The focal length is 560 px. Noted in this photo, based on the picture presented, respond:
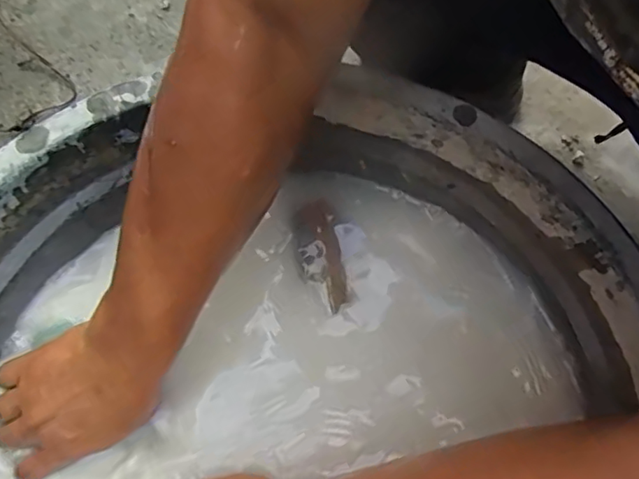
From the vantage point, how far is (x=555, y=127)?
2.212ft

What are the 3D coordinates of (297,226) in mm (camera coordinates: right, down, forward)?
(-19, -11, 477)

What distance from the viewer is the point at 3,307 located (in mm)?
427

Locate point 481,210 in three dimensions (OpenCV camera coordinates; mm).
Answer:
(131, -23, 451)

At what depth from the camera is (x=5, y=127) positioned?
2.157 ft

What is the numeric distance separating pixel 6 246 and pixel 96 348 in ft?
0.36

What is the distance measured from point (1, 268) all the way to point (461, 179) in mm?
357

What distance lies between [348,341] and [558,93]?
0.44 metres

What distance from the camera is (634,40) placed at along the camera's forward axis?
0.23m

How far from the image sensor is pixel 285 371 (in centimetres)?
45.4

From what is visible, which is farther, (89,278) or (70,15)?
(70,15)

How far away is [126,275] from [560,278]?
314mm

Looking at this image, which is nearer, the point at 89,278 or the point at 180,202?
the point at 180,202

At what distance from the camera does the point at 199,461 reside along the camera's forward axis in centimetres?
42.3

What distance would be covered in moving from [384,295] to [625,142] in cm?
39.5

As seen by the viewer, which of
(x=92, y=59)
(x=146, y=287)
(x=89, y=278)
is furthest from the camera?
(x=92, y=59)

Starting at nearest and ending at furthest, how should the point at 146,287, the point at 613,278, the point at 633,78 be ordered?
1. the point at 633,78
2. the point at 146,287
3. the point at 613,278

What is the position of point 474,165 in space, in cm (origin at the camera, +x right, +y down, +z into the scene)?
(11.7, -5.6, 42.3)

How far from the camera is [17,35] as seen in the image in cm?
69.9

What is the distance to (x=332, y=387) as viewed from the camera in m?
0.46

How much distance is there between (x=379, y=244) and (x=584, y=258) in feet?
0.52

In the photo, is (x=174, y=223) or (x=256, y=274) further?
(x=256, y=274)

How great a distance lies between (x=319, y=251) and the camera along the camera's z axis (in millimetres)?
476
